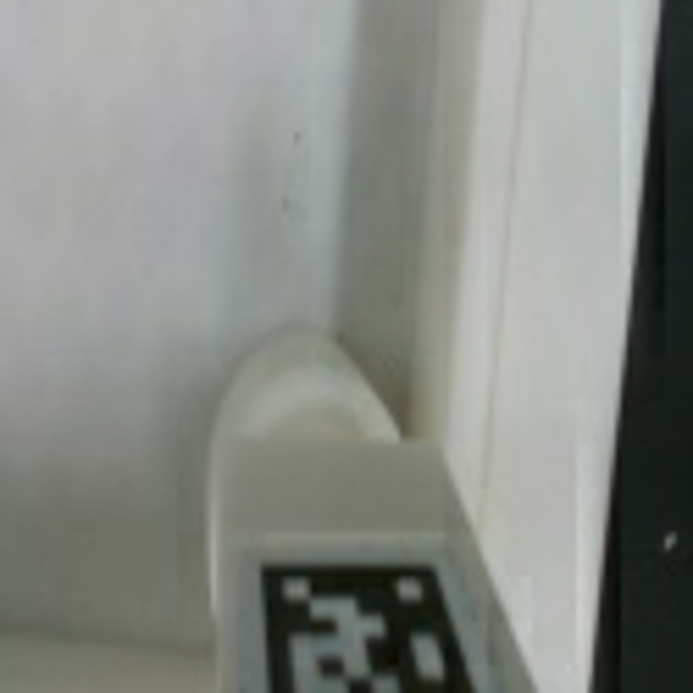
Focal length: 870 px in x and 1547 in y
camera range to the point at 424,540: 101 millimetres
distant one of the point at 485,185, the point at 246,645: The point at 485,185
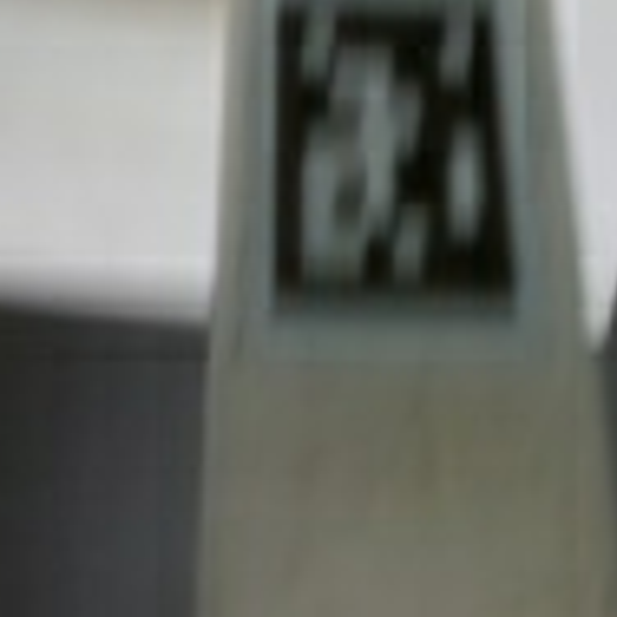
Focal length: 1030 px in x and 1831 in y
camera range to the point at 344,147: 87 millimetres
distant one of the point at 49,541, the point at 311,101: The point at 49,541
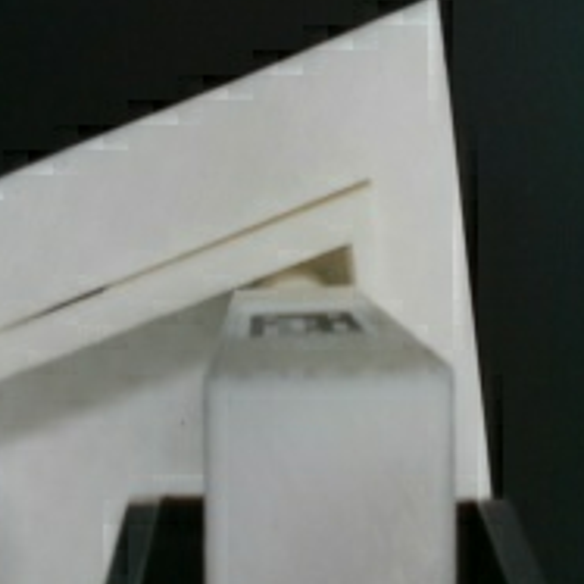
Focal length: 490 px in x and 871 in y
camera range to the point at 391,220: 122 millimetres
distant one of the point at 485,20, the point at 210,104: The point at 485,20
